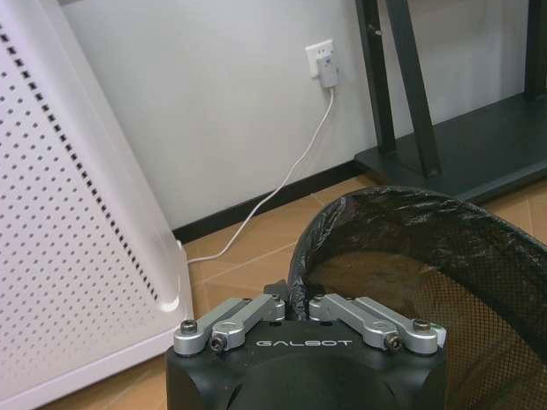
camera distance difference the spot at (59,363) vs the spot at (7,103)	6.0 inches
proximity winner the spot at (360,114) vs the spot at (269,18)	the spot at (269,18)
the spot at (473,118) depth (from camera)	43.0 inches
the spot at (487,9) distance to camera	42.5 inches
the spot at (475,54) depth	44.4 inches
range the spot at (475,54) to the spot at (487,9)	5.0 inches
